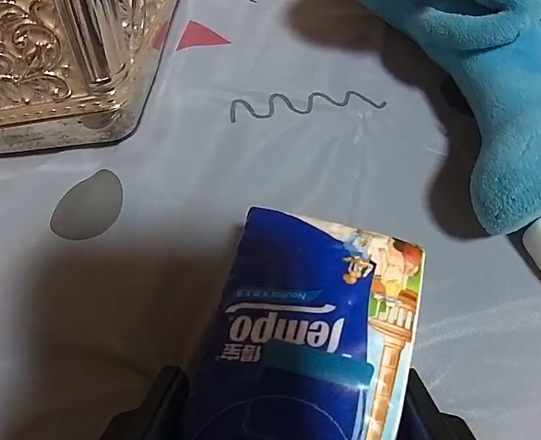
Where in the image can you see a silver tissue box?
[29, 25]

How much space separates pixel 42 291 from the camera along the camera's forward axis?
126 mm

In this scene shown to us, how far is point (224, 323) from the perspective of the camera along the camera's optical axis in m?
0.099

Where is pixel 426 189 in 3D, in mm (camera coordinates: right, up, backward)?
(59, 13, -150)

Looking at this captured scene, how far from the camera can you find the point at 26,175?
15.1 centimetres

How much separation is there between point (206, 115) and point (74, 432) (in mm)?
128

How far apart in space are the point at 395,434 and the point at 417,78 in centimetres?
16.0

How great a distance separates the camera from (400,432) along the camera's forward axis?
92 mm

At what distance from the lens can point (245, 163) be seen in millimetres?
154

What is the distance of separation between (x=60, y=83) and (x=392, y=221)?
12.7cm

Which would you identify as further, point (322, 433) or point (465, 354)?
point (465, 354)

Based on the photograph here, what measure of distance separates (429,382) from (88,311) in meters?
0.111

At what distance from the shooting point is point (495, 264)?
0.134m

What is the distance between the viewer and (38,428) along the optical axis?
10.2 cm

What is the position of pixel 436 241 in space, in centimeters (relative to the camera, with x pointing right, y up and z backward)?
(5.9, -0.7, -13.8)

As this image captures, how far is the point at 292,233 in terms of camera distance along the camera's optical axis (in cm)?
11.0

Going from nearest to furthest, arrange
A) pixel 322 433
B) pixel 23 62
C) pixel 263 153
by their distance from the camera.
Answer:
pixel 322 433, pixel 23 62, pixel 263 153

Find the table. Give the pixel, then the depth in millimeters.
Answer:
(365, 171), 153 millimeters

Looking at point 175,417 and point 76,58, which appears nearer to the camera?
point 175,417
